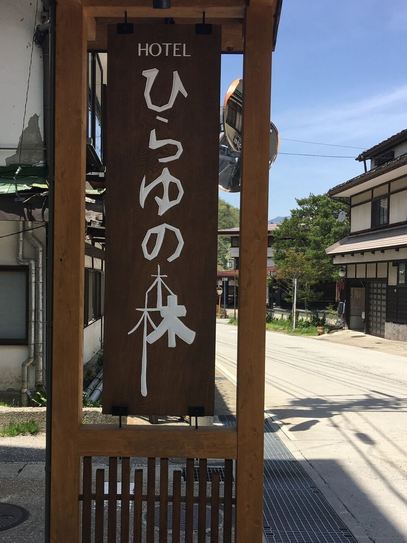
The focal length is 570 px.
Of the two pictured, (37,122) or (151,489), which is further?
(37,122)

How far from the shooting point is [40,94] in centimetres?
957

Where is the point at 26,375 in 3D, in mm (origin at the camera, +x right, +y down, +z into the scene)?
(-2929, 1728, 9249)

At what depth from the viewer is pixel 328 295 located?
43.3 meters

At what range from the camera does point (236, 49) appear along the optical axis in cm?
464

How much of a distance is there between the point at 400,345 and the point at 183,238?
23647 millimetres

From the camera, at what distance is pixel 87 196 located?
833 cm

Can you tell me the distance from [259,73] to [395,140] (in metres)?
28.9

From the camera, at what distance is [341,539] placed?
5467 mm

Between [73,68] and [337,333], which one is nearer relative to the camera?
[73,68]

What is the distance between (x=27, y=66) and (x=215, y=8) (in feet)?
22.7

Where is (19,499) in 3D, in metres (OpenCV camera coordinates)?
(-2.03, 2.52, 6.08)

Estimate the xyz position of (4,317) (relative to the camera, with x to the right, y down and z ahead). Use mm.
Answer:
(-3379, 775, 9510)

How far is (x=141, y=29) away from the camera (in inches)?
142

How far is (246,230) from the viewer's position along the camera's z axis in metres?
3.45

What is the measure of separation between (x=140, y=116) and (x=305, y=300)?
37.0 metres

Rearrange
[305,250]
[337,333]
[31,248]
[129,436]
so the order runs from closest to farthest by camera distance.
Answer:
[129,436] → [31,248] → [337,333] → [305,250]

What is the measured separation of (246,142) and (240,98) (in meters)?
4.04

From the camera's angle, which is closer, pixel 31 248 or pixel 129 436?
pixel 129 436

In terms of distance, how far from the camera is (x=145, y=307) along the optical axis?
3.54 meters

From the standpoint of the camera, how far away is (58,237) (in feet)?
11.4

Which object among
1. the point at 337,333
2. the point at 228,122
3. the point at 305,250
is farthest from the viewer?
the point at 305,250

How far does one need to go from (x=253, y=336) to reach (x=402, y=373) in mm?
14635
